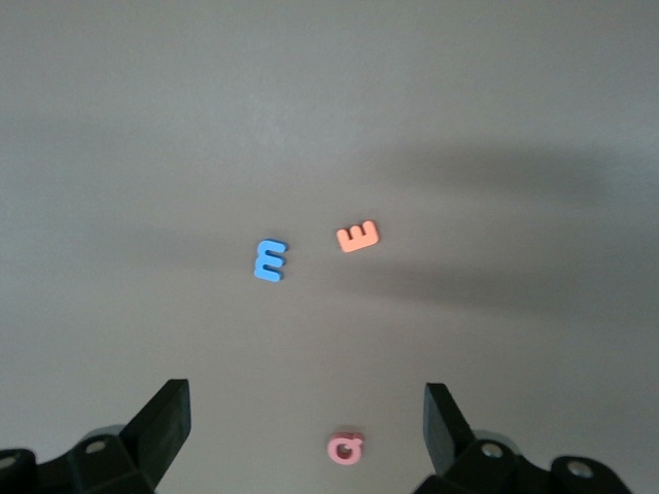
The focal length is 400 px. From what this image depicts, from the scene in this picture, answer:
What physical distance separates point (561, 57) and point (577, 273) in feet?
0.541

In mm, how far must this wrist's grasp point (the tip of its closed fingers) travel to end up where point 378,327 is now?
204

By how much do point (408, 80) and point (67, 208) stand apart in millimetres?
339

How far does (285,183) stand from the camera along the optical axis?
344mm

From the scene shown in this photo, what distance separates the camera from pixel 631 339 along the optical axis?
1.069 ft

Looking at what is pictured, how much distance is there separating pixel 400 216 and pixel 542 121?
12.7 cm

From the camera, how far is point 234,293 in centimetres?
37.9

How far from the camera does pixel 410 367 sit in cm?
36.6

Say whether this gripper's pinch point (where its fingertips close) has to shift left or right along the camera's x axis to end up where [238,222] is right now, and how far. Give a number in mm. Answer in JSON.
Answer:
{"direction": "left", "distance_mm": 75}

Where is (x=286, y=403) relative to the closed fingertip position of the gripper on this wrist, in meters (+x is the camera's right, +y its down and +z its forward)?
(-0.036, 0.091, 0.235)

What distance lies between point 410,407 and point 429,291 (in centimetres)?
11.7

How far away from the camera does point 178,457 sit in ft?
1.447

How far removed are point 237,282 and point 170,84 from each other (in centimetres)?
18.2

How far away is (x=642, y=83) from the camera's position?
0.281 metres

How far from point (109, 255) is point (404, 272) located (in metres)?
0.286

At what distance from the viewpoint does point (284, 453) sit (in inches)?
16.34

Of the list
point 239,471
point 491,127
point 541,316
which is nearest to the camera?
point 491,127

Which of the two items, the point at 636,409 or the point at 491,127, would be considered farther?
the point at 636,409

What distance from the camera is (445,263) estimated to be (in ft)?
1.105

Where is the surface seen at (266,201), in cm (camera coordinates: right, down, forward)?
(-5.8, -4.4, 35.1)

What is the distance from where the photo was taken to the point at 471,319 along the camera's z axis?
0.345 metres

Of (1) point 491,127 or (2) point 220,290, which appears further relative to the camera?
(2) point 220,290

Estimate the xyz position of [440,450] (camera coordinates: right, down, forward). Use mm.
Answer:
(35, 64, 128)

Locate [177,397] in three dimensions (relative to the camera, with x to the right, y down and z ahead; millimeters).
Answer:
(-54, 51, 138)

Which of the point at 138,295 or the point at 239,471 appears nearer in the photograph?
the point at 138,295

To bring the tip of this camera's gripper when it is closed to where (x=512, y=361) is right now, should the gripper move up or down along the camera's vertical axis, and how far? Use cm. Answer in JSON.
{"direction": "down", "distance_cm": 3.5}

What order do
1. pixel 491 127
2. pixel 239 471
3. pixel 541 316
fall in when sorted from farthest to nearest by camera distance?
pixel 239 471
pixel 541 316
pixel 491 127
